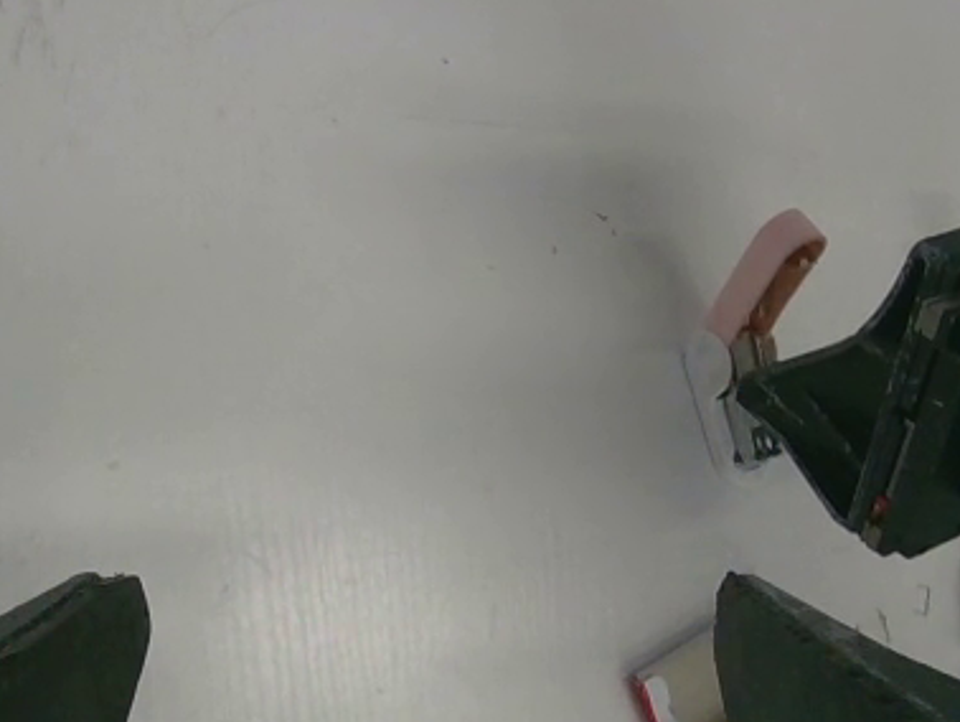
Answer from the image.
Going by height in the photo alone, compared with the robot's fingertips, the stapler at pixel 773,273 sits higher.
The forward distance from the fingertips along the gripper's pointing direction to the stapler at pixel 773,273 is 20.1 cm.
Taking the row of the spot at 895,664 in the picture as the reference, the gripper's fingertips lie above it.
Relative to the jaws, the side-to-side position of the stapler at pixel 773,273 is 12.3 cm to the right.
